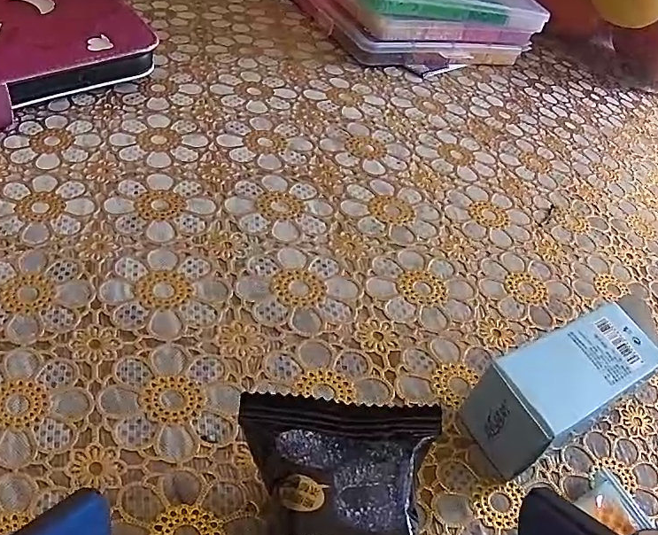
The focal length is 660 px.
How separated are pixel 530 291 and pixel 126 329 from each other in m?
0.163

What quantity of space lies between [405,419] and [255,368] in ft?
0.195

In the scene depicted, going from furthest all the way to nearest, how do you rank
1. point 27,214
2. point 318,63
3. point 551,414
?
point 318,63, point 27,214, point 551,414

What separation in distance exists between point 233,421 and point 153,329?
44 mm

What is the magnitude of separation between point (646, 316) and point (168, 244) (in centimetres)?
20.9

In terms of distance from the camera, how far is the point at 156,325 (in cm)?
21.7

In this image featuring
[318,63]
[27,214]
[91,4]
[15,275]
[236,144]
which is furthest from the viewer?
[318,63]

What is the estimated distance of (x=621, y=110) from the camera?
17.07 inches

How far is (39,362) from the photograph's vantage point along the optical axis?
0.644 ft

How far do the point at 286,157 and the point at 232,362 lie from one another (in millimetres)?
118

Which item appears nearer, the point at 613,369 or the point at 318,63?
the point at 613,369

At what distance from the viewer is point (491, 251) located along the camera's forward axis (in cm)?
28.2

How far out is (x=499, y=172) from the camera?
330 millimetres

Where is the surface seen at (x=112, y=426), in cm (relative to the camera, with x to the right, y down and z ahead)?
(-6.5, 4.7, 18.7)

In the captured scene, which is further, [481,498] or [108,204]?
[108,204]

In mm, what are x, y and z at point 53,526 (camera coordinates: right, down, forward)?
(-49, 45, 104)

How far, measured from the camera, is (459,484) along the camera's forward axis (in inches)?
7.81

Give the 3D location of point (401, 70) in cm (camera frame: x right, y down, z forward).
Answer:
(4.4, -11.9, 38.8)

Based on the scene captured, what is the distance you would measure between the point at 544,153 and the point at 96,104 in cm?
23.9

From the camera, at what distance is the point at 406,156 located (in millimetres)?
320

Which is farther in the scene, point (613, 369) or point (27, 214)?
point (27, 214)

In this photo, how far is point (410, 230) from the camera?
0.919 feet

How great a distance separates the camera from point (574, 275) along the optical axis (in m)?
0.285
